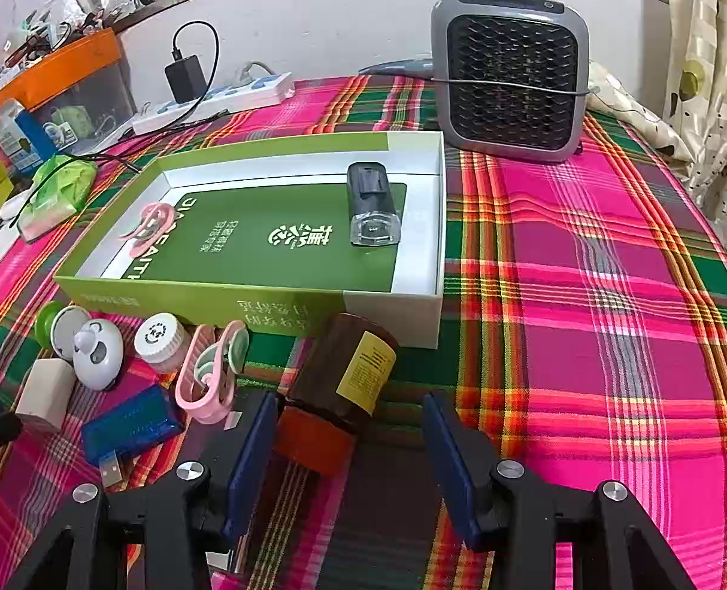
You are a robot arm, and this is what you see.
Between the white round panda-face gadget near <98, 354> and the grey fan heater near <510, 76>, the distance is 12.0 inches.
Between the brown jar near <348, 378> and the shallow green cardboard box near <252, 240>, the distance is 5.3 inches.
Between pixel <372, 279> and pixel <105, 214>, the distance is 8.1 inches.
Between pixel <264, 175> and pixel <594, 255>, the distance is 9.4 inches.
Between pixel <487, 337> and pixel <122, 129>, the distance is 28.5 inches.
